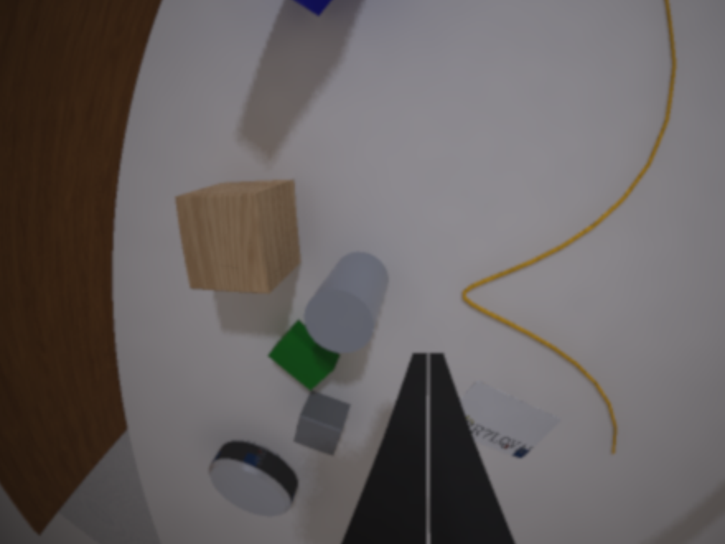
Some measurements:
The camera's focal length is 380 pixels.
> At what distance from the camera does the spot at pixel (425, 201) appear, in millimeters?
Roughly 222mm.
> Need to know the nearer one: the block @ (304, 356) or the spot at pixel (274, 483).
Closer: the block @ (304, 356)
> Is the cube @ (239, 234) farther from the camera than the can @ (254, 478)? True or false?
False
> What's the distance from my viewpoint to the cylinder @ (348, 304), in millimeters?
188mm or so.
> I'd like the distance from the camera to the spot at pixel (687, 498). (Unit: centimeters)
It's 28.2cm away.
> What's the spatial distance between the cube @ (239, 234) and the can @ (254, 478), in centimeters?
roughly 23.1cm
